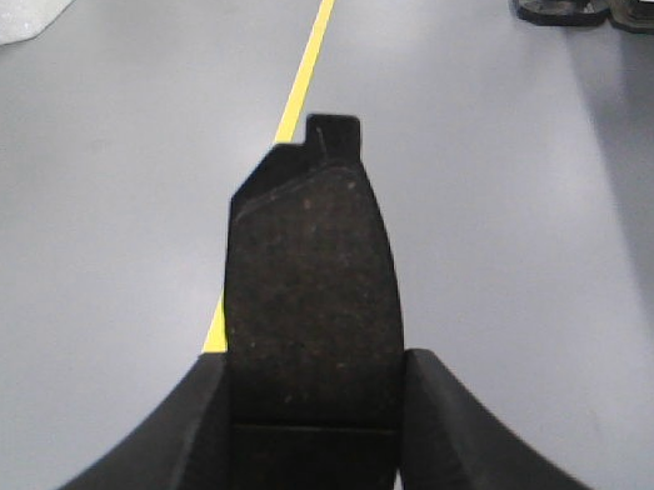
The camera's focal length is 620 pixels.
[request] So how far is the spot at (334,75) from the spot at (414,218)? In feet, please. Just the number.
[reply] 2.8
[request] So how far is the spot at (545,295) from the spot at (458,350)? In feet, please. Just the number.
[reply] 1.0
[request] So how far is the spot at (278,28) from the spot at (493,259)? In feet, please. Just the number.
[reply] 5.1
